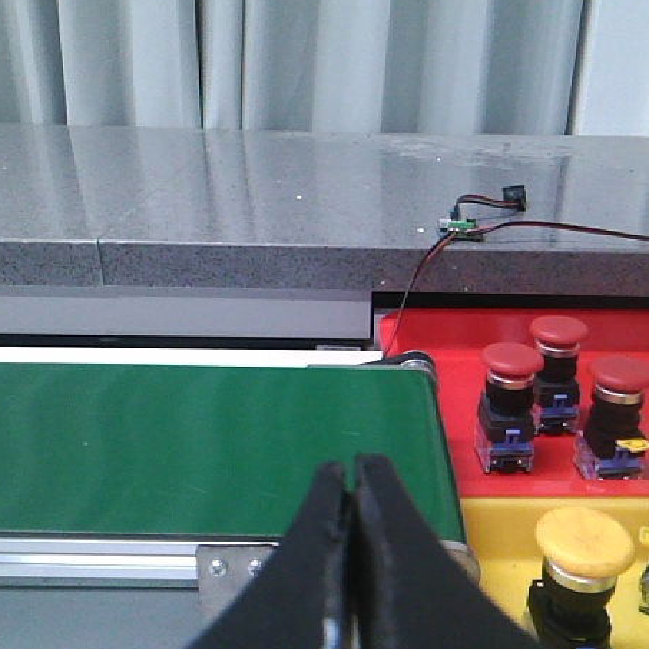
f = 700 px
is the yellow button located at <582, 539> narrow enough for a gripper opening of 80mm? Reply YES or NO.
YES
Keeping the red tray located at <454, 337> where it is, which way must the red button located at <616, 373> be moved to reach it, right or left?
left
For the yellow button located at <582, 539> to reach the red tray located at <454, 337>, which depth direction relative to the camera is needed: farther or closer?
farther
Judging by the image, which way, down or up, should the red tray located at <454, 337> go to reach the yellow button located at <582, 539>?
down
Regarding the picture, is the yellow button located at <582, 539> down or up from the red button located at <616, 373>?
down
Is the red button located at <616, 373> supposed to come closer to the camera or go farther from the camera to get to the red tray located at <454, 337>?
farther
